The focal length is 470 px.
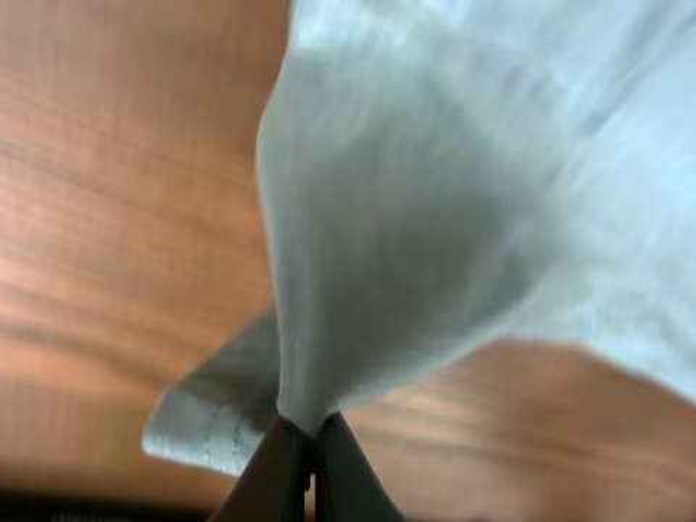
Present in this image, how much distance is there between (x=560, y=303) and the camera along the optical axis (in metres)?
0.302

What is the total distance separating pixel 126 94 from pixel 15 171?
58 mm

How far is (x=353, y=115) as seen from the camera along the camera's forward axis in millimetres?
215

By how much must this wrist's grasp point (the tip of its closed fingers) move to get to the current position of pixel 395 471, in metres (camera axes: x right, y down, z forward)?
(0.042, 0.123, 0.256)

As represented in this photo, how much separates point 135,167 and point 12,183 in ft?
0.167

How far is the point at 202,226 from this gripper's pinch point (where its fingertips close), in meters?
0.149

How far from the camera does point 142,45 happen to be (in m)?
0.179

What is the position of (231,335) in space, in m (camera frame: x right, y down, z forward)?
(-0.064, 0.041, 0.254)

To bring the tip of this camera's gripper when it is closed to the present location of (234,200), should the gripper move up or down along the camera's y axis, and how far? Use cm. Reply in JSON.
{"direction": "up", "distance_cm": 6.2}

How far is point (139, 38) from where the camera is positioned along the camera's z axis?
6.98 inches

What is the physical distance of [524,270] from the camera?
28.1 cm

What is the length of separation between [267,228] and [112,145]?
0.079m

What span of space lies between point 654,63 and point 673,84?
1.9cm

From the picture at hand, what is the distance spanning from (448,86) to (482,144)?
0.117ft

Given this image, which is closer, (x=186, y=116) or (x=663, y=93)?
(x=186, y=116)

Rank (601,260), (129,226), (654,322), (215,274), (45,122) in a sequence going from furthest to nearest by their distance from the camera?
(654,322) → (601,260) → (215,274) → (129,226) → (45,122)

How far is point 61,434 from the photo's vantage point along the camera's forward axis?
0.255m

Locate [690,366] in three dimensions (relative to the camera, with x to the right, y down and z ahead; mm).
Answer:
(257, 79, 370)

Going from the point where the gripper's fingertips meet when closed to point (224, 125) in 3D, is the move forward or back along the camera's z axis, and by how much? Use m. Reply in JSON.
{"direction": "forward", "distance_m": 0.107}

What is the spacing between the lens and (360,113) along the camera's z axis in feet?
0.705

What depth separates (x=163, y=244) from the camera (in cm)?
21.9

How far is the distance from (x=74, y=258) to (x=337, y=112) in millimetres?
139

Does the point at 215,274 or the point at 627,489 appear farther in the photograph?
the point at 627,489

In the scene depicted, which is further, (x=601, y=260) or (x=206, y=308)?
(x=601, y=260)

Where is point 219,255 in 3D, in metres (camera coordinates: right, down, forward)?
(-0.064, -0.003, 0.230)

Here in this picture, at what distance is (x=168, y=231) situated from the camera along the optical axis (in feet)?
0.712

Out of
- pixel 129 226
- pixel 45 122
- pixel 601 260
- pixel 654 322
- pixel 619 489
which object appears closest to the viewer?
pixel 45 122
